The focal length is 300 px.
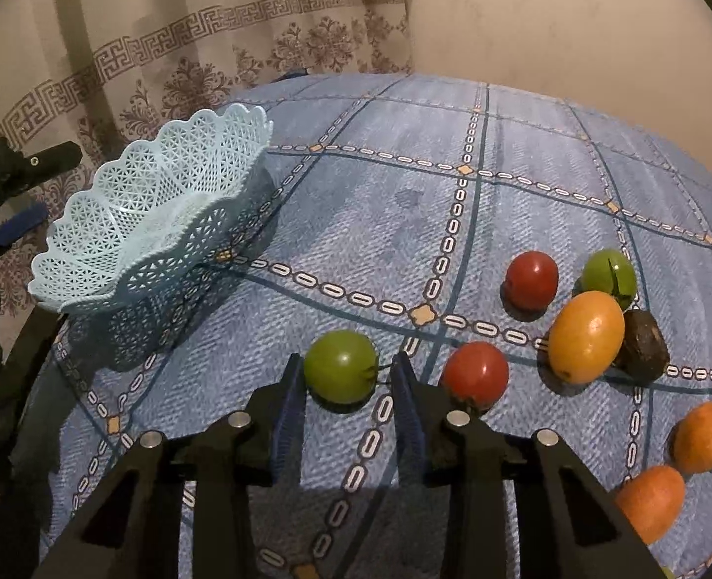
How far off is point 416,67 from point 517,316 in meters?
1.098

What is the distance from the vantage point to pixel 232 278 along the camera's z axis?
0.549 feet

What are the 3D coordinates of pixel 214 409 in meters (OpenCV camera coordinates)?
(-0.067, 0.057, 0.125)

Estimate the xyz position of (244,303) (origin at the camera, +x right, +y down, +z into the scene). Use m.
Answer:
(-0.061, 0.008, 0.157)

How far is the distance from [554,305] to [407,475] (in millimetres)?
110

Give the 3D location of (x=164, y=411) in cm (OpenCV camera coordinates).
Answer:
(-9.8, 6.3, 12.4)

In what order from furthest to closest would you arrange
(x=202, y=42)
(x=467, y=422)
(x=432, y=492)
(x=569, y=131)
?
(x=202, y=42)
(x=569, y=131)
(x=432, y=492)
(x=467, y=422)

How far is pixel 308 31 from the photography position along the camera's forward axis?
472mm

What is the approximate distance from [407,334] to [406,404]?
50 millimetres

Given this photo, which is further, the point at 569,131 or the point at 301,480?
the point at 569,131

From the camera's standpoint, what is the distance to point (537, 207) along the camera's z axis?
176 mm

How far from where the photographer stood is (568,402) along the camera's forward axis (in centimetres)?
10.5

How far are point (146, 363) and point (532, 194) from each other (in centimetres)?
27.5

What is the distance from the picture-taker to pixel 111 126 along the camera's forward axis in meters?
0.249

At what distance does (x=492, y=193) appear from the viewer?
7.45 inches

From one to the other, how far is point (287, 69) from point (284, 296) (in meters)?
0.583

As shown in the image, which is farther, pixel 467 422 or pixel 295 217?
pixel 295 217

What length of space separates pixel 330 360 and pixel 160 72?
50.8cm

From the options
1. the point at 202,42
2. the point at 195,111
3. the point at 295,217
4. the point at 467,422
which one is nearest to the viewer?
the point at 467,422

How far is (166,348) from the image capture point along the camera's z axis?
145 mm

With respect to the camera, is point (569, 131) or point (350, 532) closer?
point (350, 532)

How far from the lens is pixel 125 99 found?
0.762ft

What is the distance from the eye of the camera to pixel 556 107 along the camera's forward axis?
289 mm
